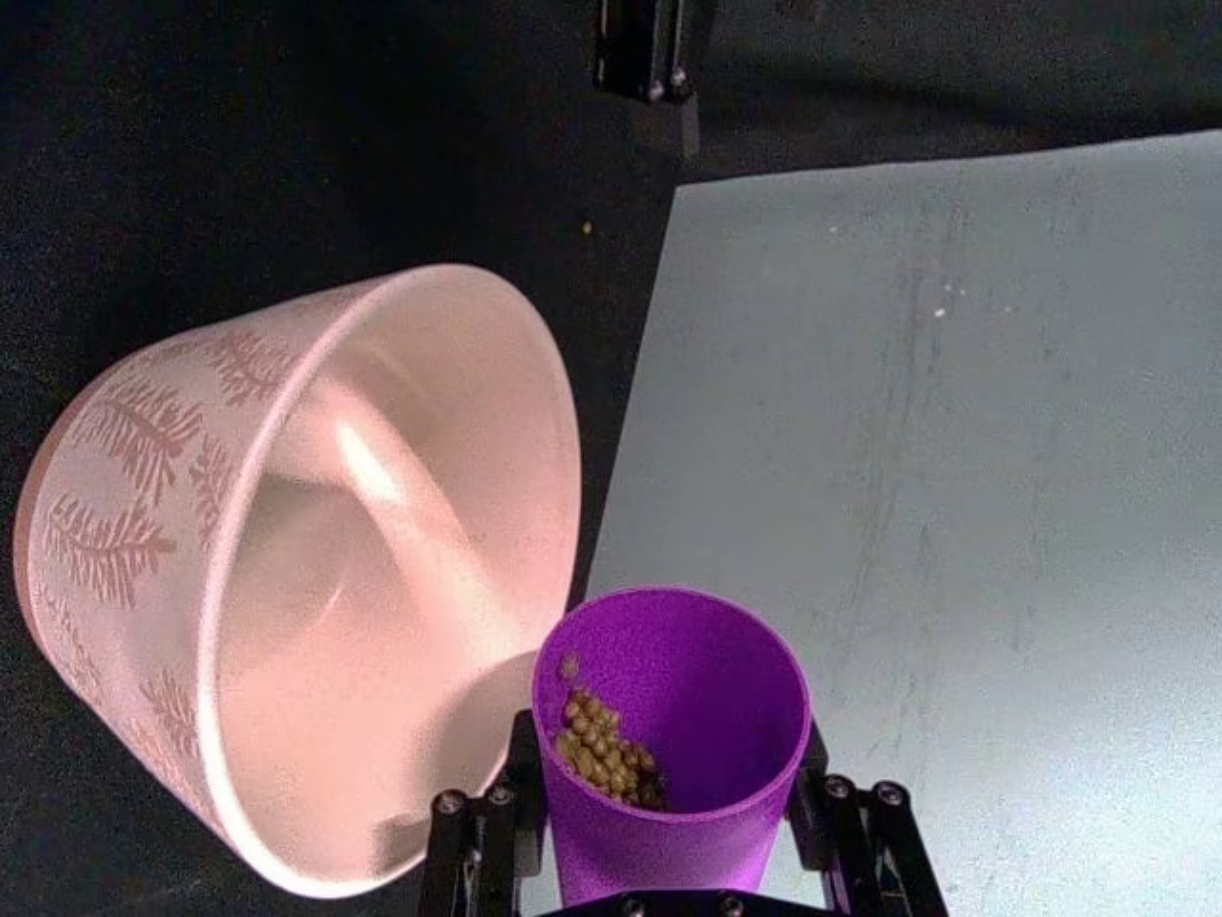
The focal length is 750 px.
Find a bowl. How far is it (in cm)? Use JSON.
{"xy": [285, 574], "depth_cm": 21.3}
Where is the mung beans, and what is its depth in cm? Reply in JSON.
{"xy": [602, 751], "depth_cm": 16.2}
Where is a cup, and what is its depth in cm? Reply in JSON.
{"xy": [669, 726], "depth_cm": 16.7}
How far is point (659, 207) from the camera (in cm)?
48.5
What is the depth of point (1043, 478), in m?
0.668
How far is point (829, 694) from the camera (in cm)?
67.6
